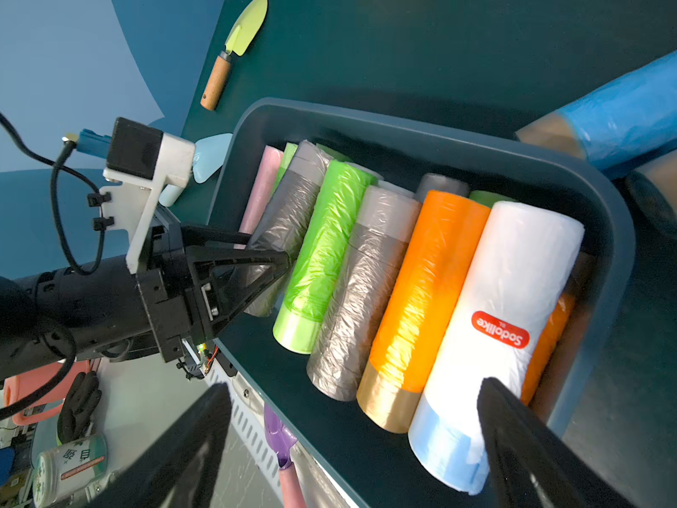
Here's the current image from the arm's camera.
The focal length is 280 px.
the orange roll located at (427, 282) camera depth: 0.181m.
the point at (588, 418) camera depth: 0.196m.
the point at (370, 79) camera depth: 0.312m.
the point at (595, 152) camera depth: 0.171m.
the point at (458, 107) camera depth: 0.256m.
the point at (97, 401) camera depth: 0.632m.
